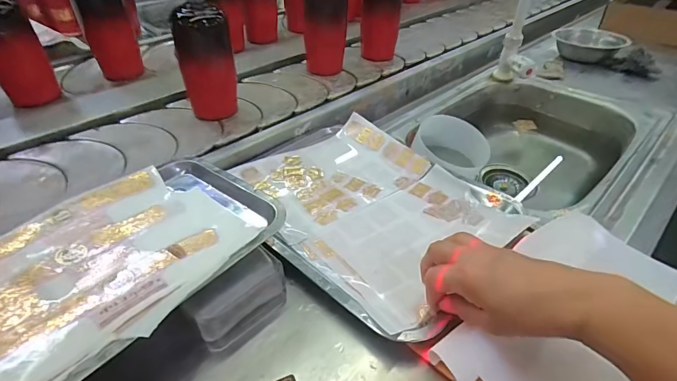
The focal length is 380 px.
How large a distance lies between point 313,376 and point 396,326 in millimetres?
85

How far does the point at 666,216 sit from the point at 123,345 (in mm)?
613

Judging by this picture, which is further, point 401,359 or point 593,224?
point 593,224

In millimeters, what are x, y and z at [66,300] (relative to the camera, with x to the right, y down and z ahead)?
(-235, 95, 328)

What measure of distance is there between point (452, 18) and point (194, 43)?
2.739 feet

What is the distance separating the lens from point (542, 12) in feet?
3.910

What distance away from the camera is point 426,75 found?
790mm

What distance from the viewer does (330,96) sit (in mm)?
698

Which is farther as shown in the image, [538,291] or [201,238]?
[201,238]

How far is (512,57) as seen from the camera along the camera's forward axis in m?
0.774

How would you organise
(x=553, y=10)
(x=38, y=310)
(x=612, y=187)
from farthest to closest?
(x=553, y=10) > (x=612, y=187) > (x=38, y=310)

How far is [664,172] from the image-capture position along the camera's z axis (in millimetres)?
559

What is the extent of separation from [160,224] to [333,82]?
46.1 centimetres

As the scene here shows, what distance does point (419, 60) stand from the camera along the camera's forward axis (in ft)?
2.733

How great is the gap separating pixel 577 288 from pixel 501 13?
1.077m

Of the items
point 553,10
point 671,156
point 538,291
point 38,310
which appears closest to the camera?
point 538,291

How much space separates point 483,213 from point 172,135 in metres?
0.467

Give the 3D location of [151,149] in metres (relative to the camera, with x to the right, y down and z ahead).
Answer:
(-0.274, -0.060, 0.556)

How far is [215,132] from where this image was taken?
596 millimetres

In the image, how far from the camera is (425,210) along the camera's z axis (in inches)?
19.11

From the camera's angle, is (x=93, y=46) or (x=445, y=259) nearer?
(x=445, y=259)

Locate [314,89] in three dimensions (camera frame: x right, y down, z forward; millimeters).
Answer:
(-45, -190, 719)

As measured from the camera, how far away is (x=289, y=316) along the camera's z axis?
0.373m
